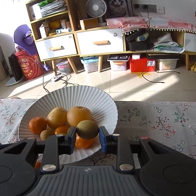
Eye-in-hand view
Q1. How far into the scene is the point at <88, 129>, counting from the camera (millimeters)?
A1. Estimated at 135mm.

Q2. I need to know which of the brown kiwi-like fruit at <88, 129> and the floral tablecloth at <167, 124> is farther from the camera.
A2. The more distant is the floral tablecloth.

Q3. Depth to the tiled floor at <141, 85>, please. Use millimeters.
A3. The camera is 940mm from the tiled floor at <141, 85>.

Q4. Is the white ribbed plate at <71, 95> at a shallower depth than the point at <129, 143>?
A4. no

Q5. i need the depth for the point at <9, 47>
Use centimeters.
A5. Maybe 133.9cm.

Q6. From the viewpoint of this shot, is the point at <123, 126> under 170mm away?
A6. no

